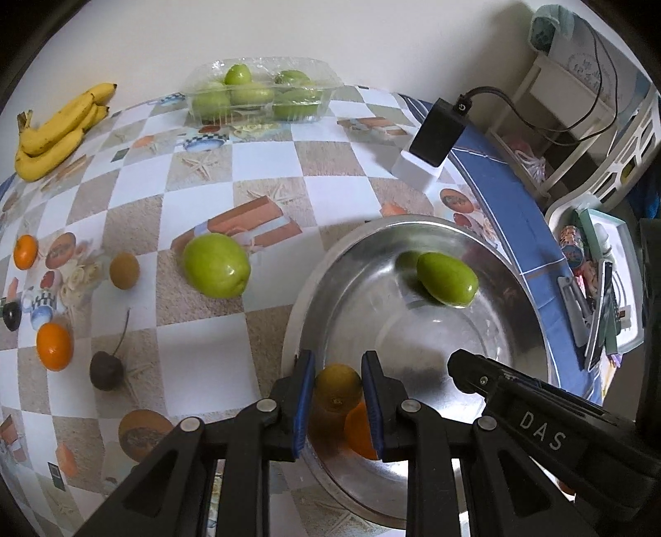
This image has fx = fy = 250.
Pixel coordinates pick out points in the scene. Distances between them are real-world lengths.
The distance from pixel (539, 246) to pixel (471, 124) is 32.8 centimetres.
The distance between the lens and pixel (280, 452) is 6.5 centimetres.
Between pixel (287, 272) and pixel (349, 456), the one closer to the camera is pixel (349, 456).
